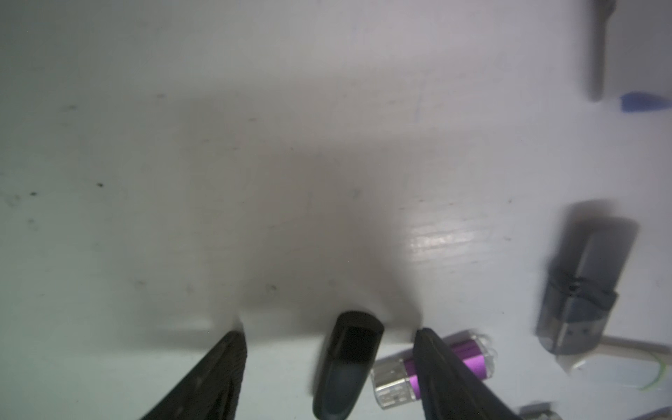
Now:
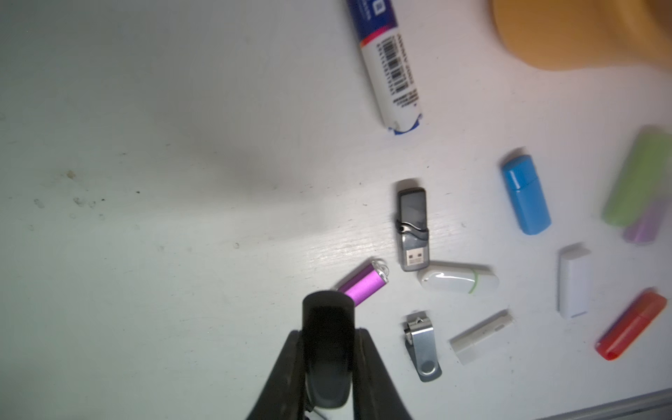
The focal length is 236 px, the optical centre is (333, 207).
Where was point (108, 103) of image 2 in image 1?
out of view
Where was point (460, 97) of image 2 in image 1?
out of view
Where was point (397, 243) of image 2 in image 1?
[545, 305]
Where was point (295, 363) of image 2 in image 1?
on the gripper
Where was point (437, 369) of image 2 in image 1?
out of view
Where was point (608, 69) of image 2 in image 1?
out of view
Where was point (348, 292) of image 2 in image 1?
hidden
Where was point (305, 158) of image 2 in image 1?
[421, 142]
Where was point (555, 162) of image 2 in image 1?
out of view
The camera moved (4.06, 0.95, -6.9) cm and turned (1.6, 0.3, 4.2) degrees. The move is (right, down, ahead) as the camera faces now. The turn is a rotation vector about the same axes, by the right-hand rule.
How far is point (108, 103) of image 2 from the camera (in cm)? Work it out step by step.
In image 1: out of view, so can't triangulate
Depth by eye ~ 12.4 cm
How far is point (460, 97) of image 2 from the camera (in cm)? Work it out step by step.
In image 1: out of view, so can't triangulate
Depth by eye ~ 13.5 cm
